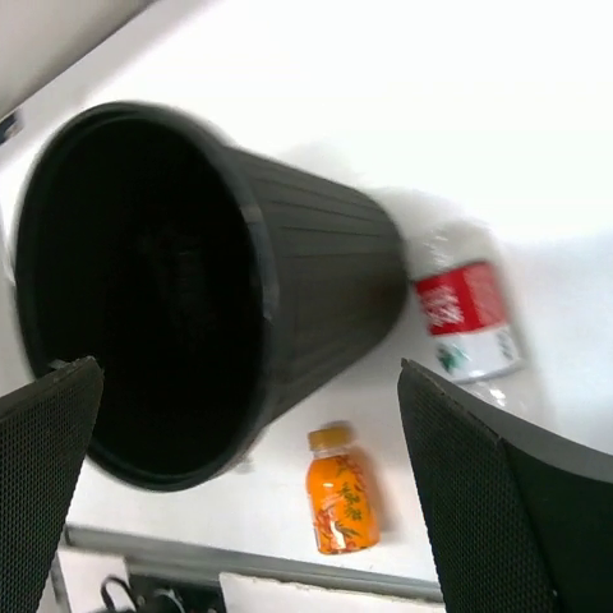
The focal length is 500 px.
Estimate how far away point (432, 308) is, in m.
0.407
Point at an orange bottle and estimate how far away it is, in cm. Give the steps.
Pixel: (344, 517)
Opposite edges: (328, 428), (350, 550)
Apparent size = √((350 - 328)² + (550 - 428)²) = 124 px
Actual size ≈ 11.5 cm
Distance = focal length × actual size / apparent size = 500 × 11.5 / 124 = 46.4 cm
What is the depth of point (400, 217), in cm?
47.2
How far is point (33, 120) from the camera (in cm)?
77.1
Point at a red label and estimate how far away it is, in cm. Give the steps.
Pixel: (461, 299)
Opposite edges: (423, 311), (498, 290)
Apparent size = √((498 - 423)² + (311 - 290)²) = 78 px
Actual size ≈ 6.0 cm
Distance = focal length × actual size / apparent size = 500 × 6.0 / 78 = 38.5 cm
